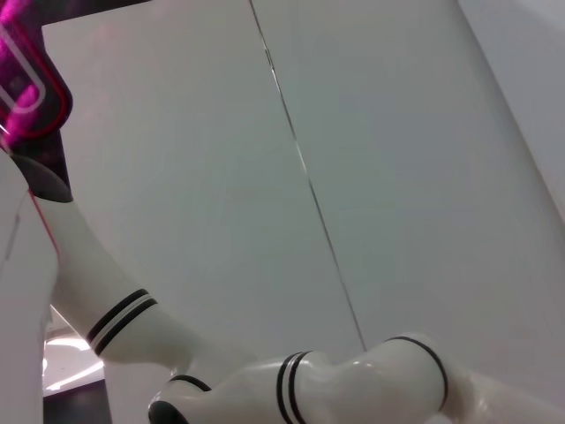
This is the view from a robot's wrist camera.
Based on this photo, what's the distance between the surface at (x=258, y=36) and the surface at (x=542, y=386) (centimetres)? Just the number.
75.3

Compute the depth of the surface at (x=258, y=36) in camera coordinates. Give it in centimetres. Just the number.
97.9

Give me the direct distance from the surface at (x=391, y=34) to the surface at (x=221, y=299). Give it in centimetres. Just the number.
57.8

Is it the case that the surface at (x=221, y=299) is closer to the camera than the surface at (x=391, y=34)? (yes/no)
yes

Let me know the depth of the surface at (x=542, y=386). Give it in centimetres. Just the number.
83.0

Tell me how far it is between the surface at (x=195, y=231) and the surface at (x=116, y=47). Give it in centimetres. Just the number.
37.5

Camera distance of the surface at (x=319, y=239) (centimetres)? Just the number.
87.4

